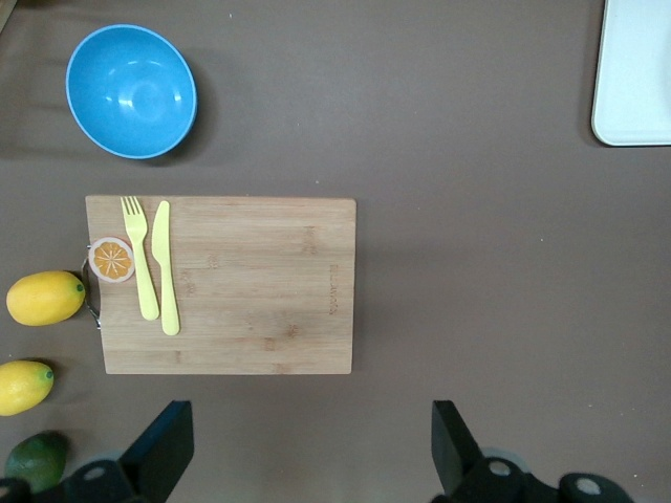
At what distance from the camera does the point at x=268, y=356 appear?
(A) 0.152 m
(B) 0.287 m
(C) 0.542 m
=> C
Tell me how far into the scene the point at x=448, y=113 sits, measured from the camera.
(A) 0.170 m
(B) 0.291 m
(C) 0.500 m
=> C
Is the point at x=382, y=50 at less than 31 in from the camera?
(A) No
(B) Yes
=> B
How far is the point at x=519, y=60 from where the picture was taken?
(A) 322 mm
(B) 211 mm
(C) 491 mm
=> C
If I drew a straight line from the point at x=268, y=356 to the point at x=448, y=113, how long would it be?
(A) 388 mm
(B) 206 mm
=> A
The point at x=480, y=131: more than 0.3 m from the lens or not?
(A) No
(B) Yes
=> B
